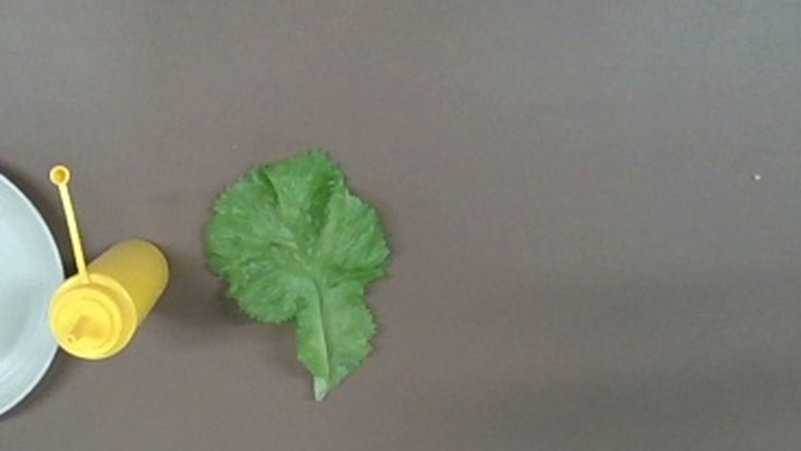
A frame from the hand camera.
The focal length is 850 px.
A string stretched from the yellow squeeze bottle near (99, 308) to the green lettuce leaf near (299, 247) would measure 0.171 m.
The green lettuce leaf has a width of 0.142 m.
Of the yellow squeeze bottle and the green lettuce leaf, the camera is closer to the yellow squeeze bottle.
